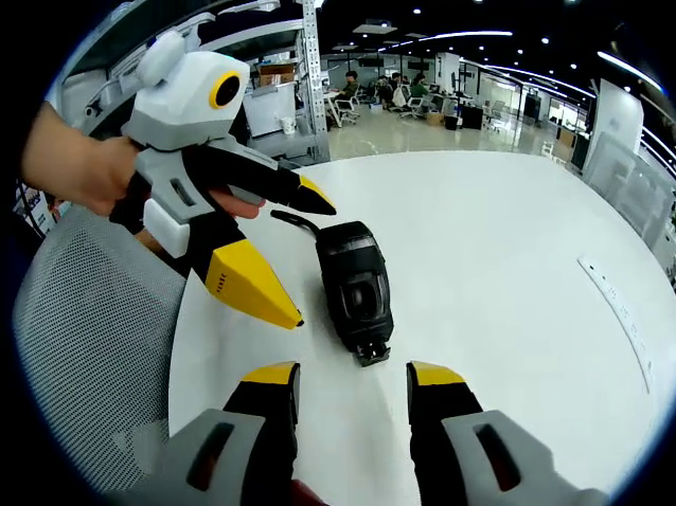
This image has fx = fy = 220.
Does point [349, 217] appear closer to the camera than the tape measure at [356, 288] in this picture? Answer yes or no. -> no
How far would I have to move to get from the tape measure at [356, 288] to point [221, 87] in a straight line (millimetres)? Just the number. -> 155
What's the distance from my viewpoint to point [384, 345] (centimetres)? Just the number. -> 16.8
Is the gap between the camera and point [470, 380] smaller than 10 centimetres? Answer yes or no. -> no
